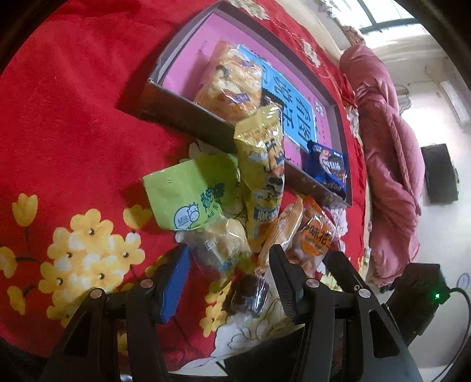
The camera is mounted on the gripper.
Operator: Edge to edge, how wide is the yellow pack at (259, 134)? No need to be exact.
Robot: ~3 cm
Operator: How far back from the lens is the yellow pack at (259, 134)? No need to be exact.
Robot: ~10 cm
